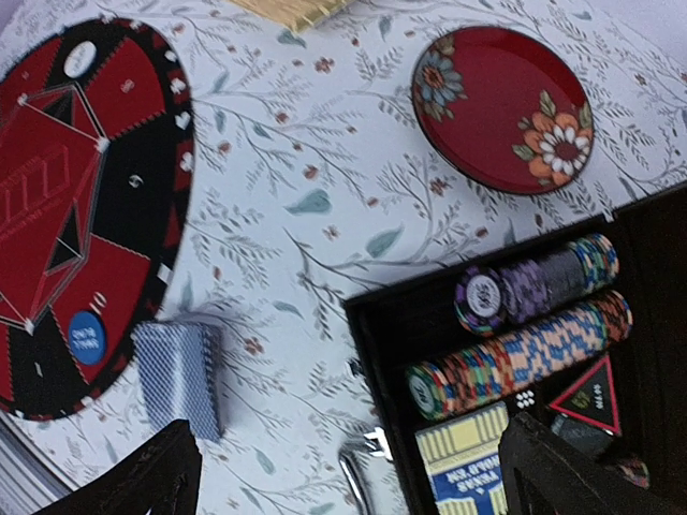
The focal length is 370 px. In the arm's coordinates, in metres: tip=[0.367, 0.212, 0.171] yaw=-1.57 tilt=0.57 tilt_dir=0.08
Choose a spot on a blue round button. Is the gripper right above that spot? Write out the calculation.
Blue round button: pixel (87, 333)
Spot straight below the gripper: (359, 365)
Gap right in the image ≈ -0.241 m
Gap up in the image ≈ 0.010 m
Image right, in the arm's axes = (cos(yaw), sin(yaw)) = (cos(-1.57), sin(-1.57)) = (0.001, -1.000)
Image up, in the arm's axes = (-sin(yaw), cos(yaw)) = (1.000, 0.001)
Move = gap right * image right + gap up * image up = -0.241 * (0.001, -1.000) + 0.010 * (1.000, 0.001) = (0.010, 0.241) m
Target = tip + move = (0.367, 0.212) + (0.010, 0.241) = (0.377, 0.453) m
Distance to move = sqrt(0.010^2 + 0.241^2) = 0.241 m
Lined up (within 0.02 m)? 0.241 >= 0.02, so no
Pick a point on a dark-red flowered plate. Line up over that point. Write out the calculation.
Dark-red flowered plate: pixel (501, 107)
Spot straight below the gripper: (359, 365)
Gap right in the image ≈ 0.120 m
Gap up in the image ≈ 0.189 m
Image right, in the arm's axes = (cos(yaw), sin(yaw)) = (cos(-1.57), sin(-1.57)) = (0.001, -1.000)
Image up, in the arm's axes = (-sin(yaw), cos(yaw)) = (1.000, 0.001)
Move = gap right * image right + gap up * image up = 0.120 * (0.001, -1.000) + 0.189 * (1.000, 0.001) = (0.189, -0.120) m
Target = tip + move = (0.367, 0.212) + (0.189, -0.120) = (0.556, 0.092) m
Distance to move = sqrt(0.189^2 + (-0.120)^2) = 0.224 m
Lined up already (within 0.02 m)? 0.224 >= 0.02, so no
